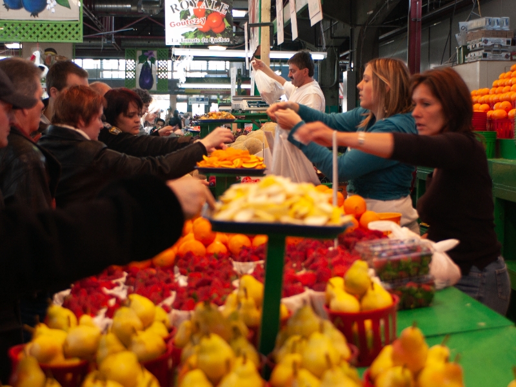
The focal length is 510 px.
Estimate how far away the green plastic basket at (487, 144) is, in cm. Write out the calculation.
Edges: (487, 131), (487, 158)
Real size ≈ 24.9 cm
Size in pixels = 158 − 131 = 27 px
Depth = focal length × real size / size in pixels = 510 × 24.9 / 27 = 470.3 cm
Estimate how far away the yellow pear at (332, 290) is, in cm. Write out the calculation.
Edges: (329, 278), (329, 304)
Real size ≈ 7.4 cm
Size in pixels = 304 − 278 = 26 px
Depth = focal length × real size / size in pixels = 510 × 7.4 / 26 = 145.2 cm
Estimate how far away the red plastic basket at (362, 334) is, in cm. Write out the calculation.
Edges: (325, 307), (397, 307)
Real size ≈ 19.4 cm
Size in pixels = 397 − 325 = 72 px
Depth = focal length × real size / size in pixels = 510 × 19.4 / 72 = 137.4 cm
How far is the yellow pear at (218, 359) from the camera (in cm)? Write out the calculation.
Edges: (199, 342), (228, 371)
Real size ≈ 8.0 cm
Size in pixels = √((228 − 199)² + (371 − 342)²) = 41 px
Depth = focal length × real size / size in pixels = 510 × 8.0 / 41 = 99.5 cm
